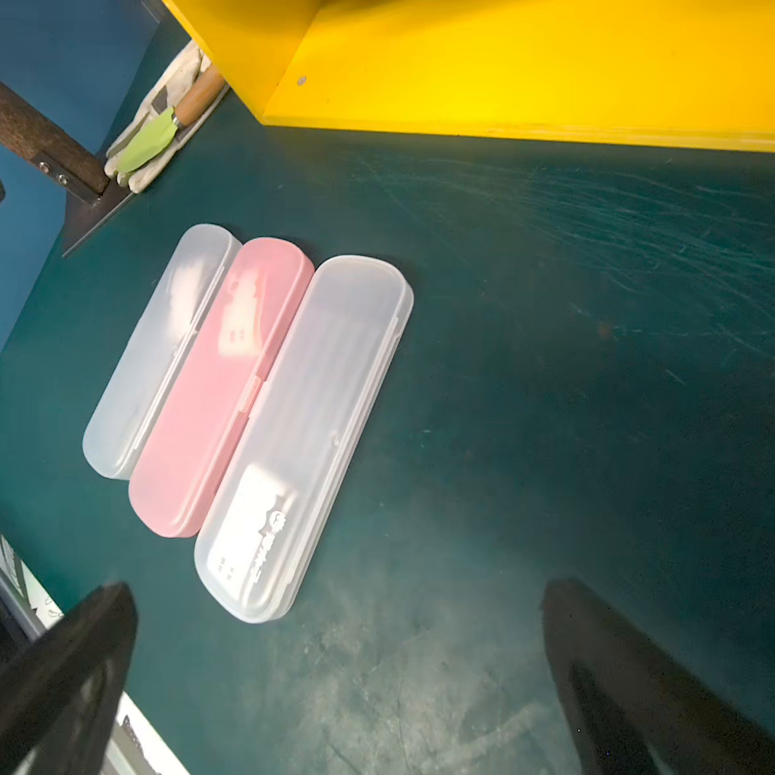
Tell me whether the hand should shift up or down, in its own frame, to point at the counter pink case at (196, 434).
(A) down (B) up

A

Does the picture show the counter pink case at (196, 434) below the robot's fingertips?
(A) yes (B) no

B

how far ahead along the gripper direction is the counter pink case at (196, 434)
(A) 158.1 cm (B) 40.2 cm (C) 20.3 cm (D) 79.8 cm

C

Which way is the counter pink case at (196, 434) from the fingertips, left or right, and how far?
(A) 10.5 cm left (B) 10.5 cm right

A

